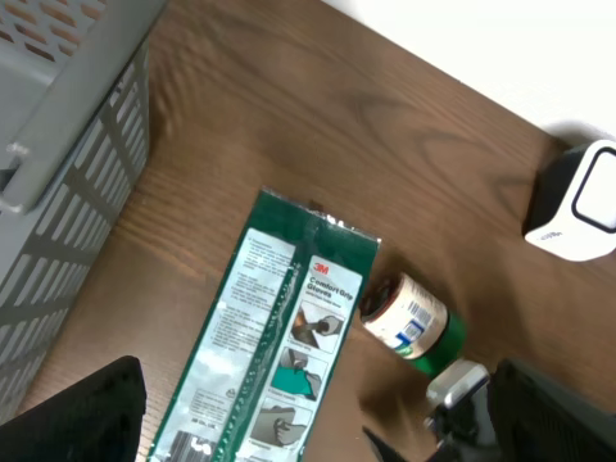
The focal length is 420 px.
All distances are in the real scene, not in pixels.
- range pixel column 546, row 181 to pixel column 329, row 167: 0.276 m
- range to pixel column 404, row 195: 0.478 m
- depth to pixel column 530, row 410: 0.077 m
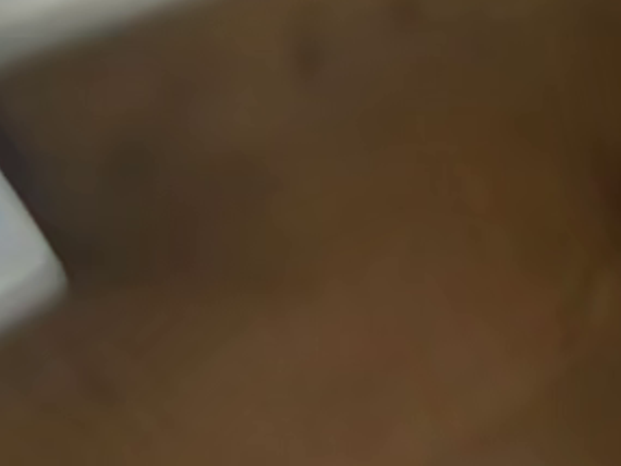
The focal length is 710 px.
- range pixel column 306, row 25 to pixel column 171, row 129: 0.124 m
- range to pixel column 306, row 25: 0.506 m
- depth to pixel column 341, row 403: 0.393 m
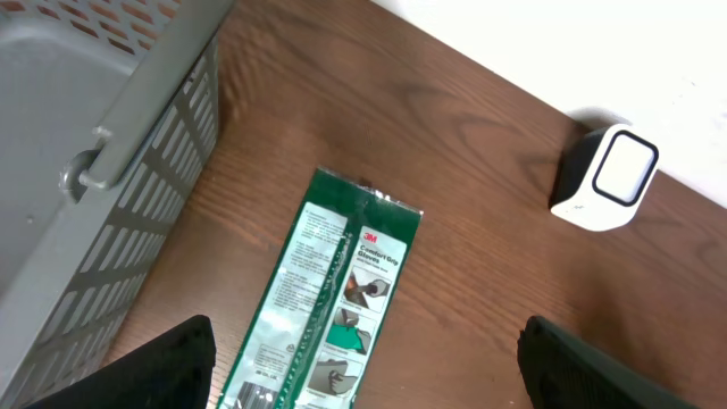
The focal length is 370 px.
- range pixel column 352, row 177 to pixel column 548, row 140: 0.300 m
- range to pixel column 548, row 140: 0.535 m
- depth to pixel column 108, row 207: 0.141 m
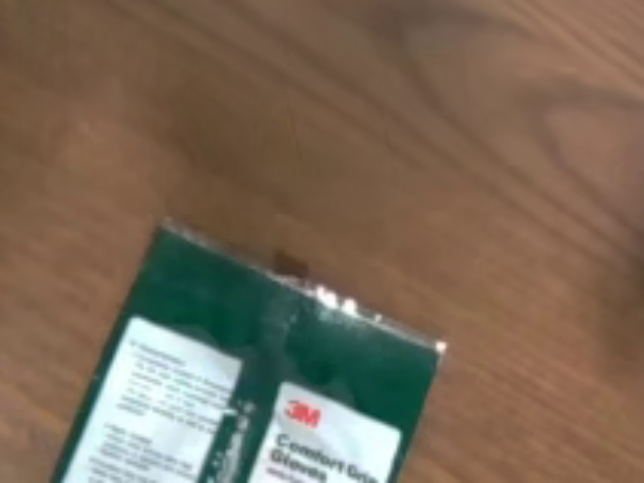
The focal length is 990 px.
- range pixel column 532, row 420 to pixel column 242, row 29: 0.229 m
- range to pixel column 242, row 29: 0.473 m
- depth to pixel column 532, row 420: 0.467 m
